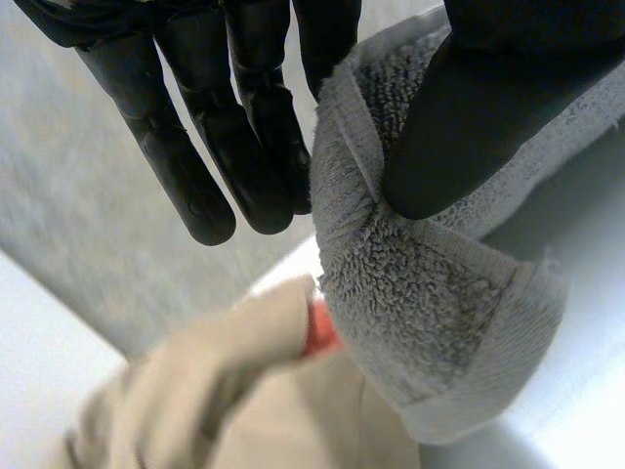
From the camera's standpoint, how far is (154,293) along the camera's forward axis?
0.676 meters

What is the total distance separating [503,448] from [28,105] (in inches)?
28.41

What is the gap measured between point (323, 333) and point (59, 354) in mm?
415

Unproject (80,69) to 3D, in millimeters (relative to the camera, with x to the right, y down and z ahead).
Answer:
(-358, -258, 584)

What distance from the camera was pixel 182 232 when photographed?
668 millimetres

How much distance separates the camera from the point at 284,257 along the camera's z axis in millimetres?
723

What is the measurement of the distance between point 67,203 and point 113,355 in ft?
0.861

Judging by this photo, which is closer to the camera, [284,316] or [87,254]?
[284,316]

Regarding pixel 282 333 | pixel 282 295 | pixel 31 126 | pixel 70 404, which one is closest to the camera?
pixel 282 333

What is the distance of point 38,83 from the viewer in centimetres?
57.3

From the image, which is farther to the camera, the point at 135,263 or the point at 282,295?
the point at 135,263

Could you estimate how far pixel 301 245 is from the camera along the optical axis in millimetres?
723

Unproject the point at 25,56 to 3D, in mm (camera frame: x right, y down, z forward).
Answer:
(-425, -269, 562)

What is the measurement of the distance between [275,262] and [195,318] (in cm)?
17.8

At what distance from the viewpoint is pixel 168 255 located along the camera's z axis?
2.197 ft

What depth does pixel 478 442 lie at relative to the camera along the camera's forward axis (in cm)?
21.7

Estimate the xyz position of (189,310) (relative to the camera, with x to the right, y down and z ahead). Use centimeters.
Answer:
(-22.5, 13.2, 69.8)

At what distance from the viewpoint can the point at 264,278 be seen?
70.8 cm

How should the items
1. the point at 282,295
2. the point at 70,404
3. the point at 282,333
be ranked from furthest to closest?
the point at 70,404
the point at 282,295
the point at 282,333

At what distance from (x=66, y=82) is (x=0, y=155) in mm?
150

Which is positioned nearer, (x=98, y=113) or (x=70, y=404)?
(x=70, y=404)

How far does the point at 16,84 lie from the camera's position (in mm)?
566

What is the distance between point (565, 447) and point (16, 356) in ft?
1.886
